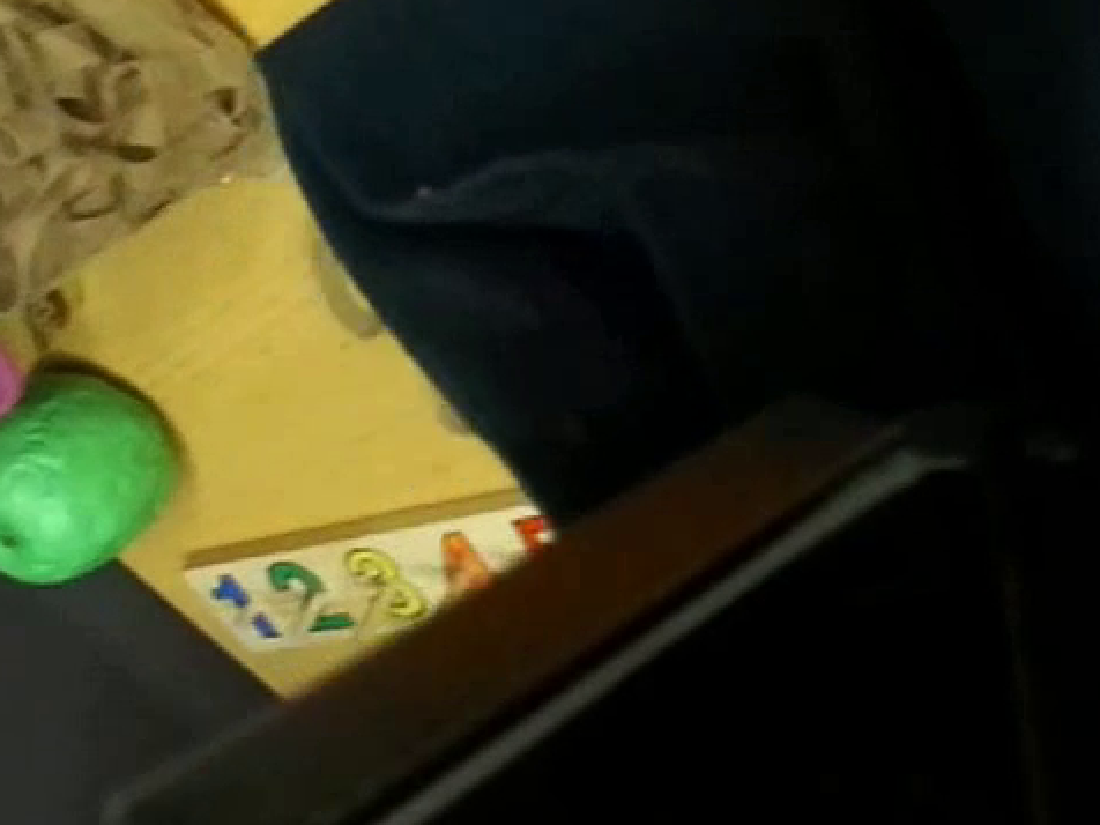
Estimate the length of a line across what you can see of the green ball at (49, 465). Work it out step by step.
True span: about 6.8 cm
Edge pixels: (5, 416), (122, 547)
Span in pixels = sqrt((122 - 5)^2 + (547 - 416)^2) = 176 px
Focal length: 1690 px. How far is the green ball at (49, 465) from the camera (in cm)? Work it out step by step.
Depth = focal length * true span / span in pixels = 1690 * 6.8 / 176 = 65.3 cm
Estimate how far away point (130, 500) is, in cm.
67.3
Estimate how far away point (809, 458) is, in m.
0.121
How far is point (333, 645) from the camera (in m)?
0.749
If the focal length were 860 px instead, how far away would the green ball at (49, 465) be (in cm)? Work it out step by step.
Depth = focal length * true span / span in pixels = 860 * 6.8 / 176 = 33.2 cm
